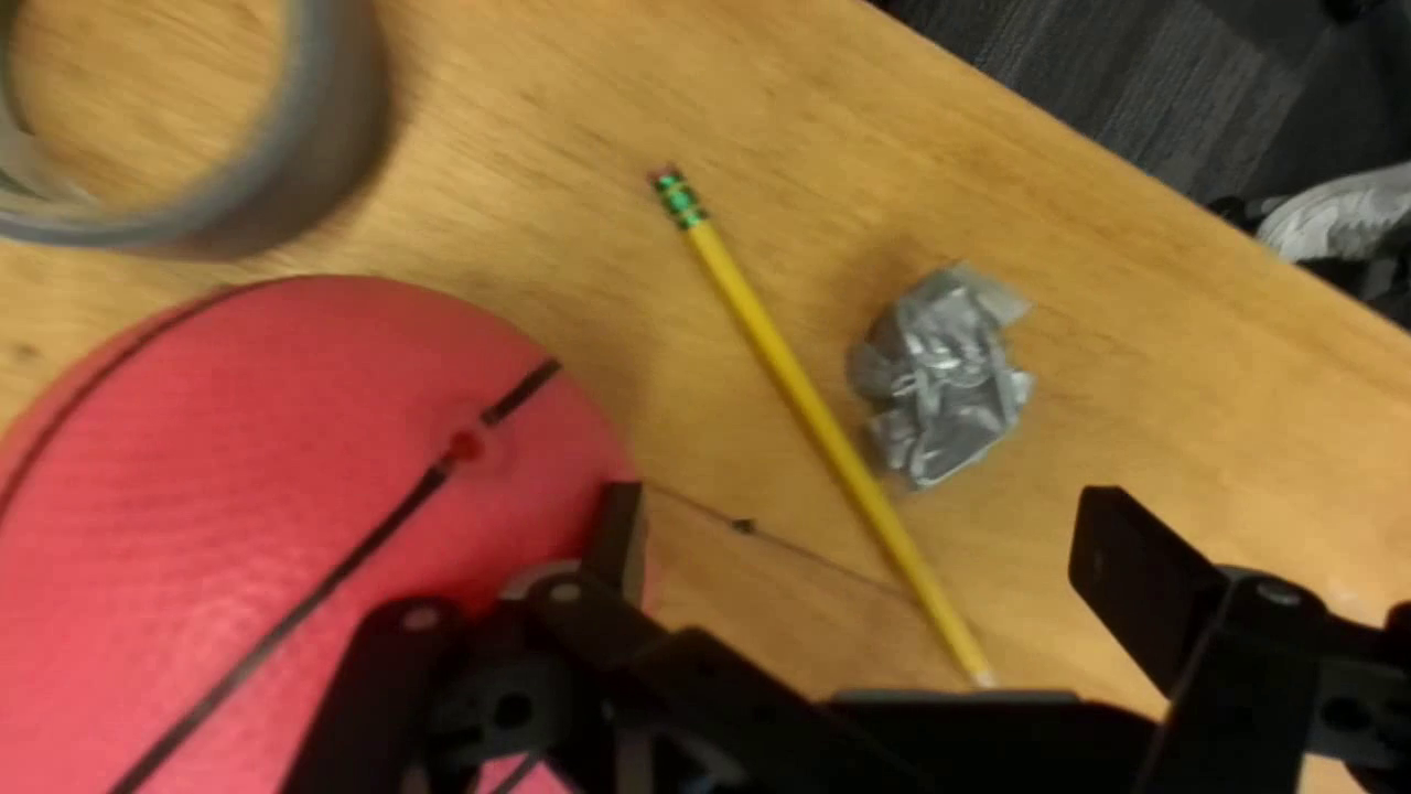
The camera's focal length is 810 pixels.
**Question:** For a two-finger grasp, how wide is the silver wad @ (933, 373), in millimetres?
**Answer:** Roughly 53mm

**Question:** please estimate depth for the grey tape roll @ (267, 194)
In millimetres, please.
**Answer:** Roughly 160mm

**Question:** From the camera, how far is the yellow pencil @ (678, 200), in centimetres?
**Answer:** Roughly 20.7cm

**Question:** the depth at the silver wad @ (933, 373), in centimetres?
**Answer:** Roughly 21.1cm

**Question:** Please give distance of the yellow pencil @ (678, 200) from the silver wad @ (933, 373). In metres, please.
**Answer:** Roughly 0.080m

